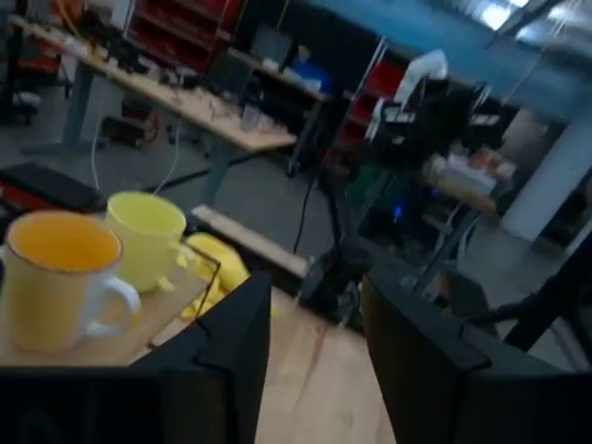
### In terms of distance from the camera, does the spot at (x=160, y=195) exceed the spot at (x=299, y=380)? Answer yes or no.
Yes

### Guess how far the spot at (x=79, y=80) is from the lens. Tell me briefly.
2.70 m.

### Between the spot at (x=82, y=165) and the spot at (x=333, y=354), which is at greater depth? Answer in a sentence.
The spot at (x=82, y=165), it's more distant.

### The spot at (x=185, y=46) or the spot at (x=159, y=326): which one is farther away from the camera? Tell me briefly.
Looks like the spot at (x=185, y=46).

### If I drew a straight line from the spot at (x=299, y=380) to the spot at (x=185, y=46), how long would it be? Tell me briefly.
About 3.89 m apart.

